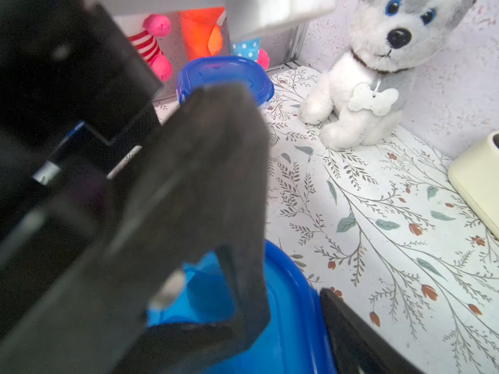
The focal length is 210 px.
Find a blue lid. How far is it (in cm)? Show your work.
Position in the image: (220, 69)
Endpoints: (177, 79), (271, 80)
Size in the image = sqrt((271 - 177)^2 + (80 - 79)^2) = 94 px
Actual size ≈ 8.5 cm
Depth = focal length * actual size / size in the image = 210 * 8.5 / 94 = 19.0 cm
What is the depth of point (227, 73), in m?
0.198
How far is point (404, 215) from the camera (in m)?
0.283
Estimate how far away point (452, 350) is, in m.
0.198
